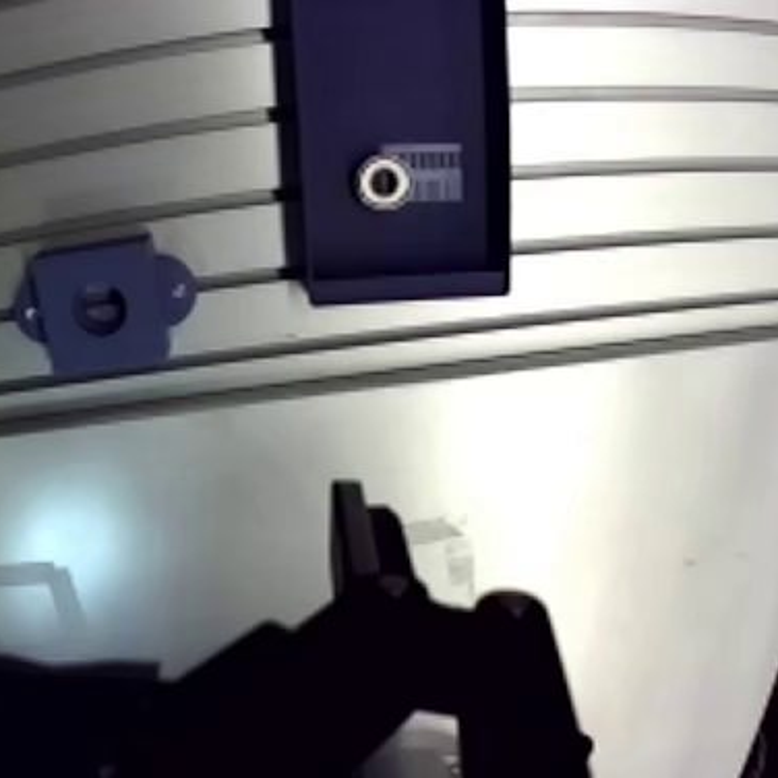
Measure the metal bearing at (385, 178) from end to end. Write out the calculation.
Actual size ≈ 3.3 cm
Endpoints: (385, 156), (385, 210)
Size in pixels = 210 - 156 = 54 px
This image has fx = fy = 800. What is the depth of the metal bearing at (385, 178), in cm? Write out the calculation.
Depth = focal length × actual size / size in pixels = 800 × 3.3 / 54 = 48.9 cm
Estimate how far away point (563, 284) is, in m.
0.502
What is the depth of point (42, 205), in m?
0.471
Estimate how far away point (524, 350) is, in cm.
52.1
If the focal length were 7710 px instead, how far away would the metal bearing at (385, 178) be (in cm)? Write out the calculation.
Depth = focal length × actual size / size in pixels = 7710 × 3.3 / 54 = 471.2 cm
